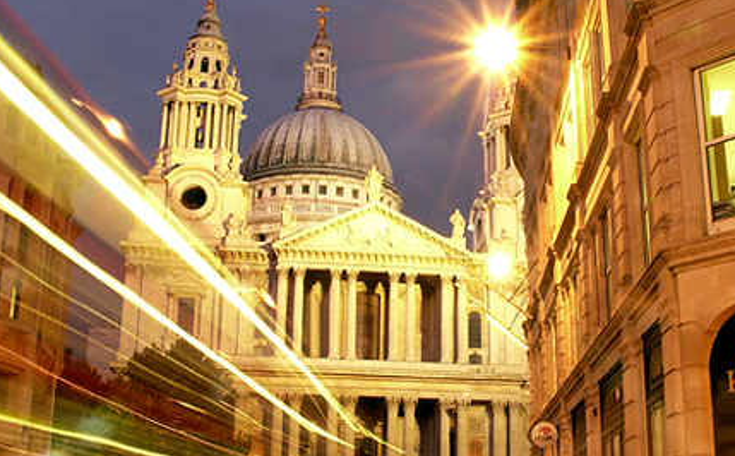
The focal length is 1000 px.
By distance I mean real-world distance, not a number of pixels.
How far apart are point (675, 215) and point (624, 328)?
3.96 meters

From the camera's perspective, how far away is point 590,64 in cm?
2060

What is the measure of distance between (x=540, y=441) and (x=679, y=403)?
42.3 ft

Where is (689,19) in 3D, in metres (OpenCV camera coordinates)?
(4.39, -2.83, 13.56)

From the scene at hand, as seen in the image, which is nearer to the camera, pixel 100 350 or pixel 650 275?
pixel 650 275

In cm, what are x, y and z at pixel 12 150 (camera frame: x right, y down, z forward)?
(-1055, -232, 2969)

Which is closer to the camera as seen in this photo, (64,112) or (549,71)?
(64,112)

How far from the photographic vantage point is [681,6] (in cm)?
1366

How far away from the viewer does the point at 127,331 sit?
238 feet

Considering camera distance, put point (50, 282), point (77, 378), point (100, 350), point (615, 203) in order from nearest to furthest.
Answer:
1. point (615, 203)
2. point (50, 282)
3. point (77, 378)
4. point (100, 350)

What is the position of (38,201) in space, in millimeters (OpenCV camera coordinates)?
(-10251, -824, 31083)

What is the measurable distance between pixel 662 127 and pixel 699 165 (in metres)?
0.81

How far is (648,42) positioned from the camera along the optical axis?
1420 centimetres

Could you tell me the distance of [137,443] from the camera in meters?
49.2

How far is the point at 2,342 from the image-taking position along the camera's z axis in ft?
98.4

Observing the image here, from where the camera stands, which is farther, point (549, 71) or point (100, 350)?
point (100, 350)

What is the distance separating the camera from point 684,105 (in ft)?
44.4

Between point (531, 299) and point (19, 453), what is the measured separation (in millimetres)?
18324

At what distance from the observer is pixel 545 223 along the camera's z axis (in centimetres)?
3187

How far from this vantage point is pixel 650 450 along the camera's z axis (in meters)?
15.7

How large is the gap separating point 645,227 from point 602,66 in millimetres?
4129

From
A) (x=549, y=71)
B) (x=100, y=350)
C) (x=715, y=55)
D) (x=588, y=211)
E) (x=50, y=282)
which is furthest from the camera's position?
(x=100, y=350)

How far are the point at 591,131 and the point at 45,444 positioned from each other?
69.4 ft
